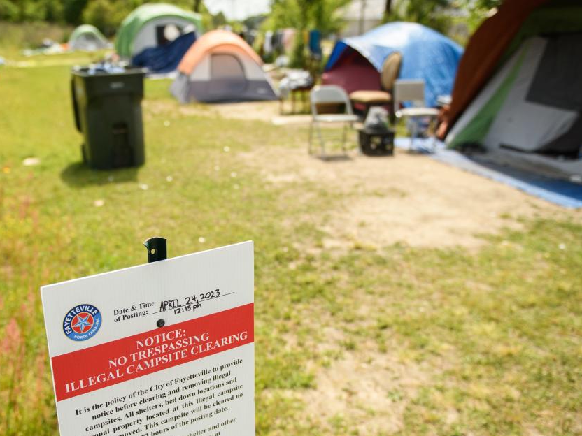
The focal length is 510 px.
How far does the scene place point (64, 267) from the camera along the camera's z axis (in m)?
4.22

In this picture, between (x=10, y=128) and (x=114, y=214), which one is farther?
(x=10, y=128)

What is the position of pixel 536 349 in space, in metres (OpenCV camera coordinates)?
(1.62, 0.88, 3.48)

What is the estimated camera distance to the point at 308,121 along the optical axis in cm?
1082

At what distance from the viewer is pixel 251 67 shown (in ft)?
44.9

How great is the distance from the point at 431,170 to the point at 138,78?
438 cm

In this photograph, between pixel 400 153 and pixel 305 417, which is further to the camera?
pixel 400 153

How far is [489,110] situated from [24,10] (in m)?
52.9

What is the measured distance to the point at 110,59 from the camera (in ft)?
68.2

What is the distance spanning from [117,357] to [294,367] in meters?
2.08

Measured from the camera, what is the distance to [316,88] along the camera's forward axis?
8.60 m

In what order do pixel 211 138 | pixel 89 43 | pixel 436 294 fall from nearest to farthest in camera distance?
pixel 436 294 → pixel 211 138 → pixel 89 43

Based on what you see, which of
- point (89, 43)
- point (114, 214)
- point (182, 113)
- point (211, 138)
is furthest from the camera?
point (89, 43)

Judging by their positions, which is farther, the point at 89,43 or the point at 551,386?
the point at 89,43

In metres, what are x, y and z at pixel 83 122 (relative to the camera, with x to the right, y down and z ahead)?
(-2.91, -1.34, 7.02)

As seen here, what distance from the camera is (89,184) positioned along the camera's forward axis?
21.4 feet

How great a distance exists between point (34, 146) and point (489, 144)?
7666mm

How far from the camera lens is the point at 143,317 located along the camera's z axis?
1.29m

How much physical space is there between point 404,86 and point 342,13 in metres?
31.0

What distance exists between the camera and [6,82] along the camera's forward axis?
1621cm

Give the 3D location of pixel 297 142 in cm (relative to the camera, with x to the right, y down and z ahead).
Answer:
(11, -139, 937)

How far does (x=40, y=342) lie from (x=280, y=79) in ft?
52.2

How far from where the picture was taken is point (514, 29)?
8.02 meters
